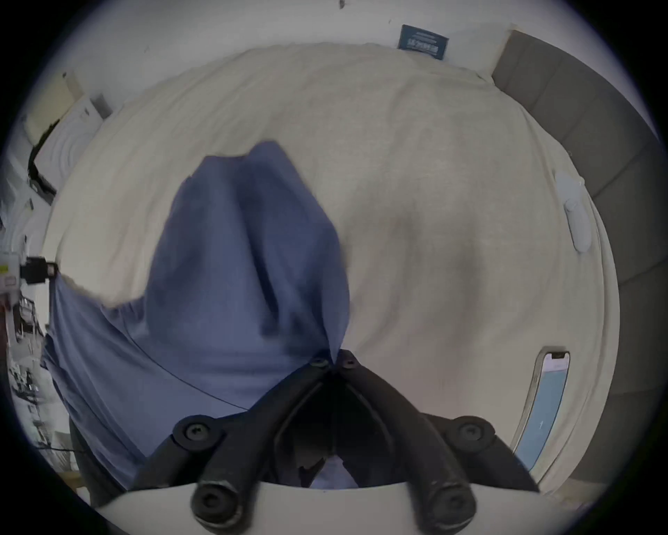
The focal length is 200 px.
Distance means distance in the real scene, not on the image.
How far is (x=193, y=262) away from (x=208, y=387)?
96 millimetres

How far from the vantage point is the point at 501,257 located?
4.70 inches

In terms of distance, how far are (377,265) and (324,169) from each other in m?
0.084

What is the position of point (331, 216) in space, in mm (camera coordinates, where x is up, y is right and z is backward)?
(34, -2, -128)

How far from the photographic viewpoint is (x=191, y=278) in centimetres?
12.5

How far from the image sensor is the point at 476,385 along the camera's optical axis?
96 mm

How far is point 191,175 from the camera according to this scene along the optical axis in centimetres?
14.2

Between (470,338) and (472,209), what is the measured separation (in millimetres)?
99

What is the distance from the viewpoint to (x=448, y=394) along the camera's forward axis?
9.6cm

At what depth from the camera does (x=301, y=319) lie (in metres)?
0.113

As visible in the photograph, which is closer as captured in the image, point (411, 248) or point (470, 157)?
point (411, 248)

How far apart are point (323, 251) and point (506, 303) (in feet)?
0.460

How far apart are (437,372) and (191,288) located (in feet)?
0.589

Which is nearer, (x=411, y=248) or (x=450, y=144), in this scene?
(x=411, y=248)

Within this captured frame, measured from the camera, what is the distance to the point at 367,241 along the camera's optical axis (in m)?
0.123

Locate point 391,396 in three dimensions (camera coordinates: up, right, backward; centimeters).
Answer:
(-5.0, 2.2, -6.5)

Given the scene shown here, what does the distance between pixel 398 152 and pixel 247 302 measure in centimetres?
16.6

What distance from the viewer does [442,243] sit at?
123 mm

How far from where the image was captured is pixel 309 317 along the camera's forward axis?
0.371ft

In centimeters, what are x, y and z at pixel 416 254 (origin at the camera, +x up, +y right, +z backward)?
(0.8, 5.3, -12.1)
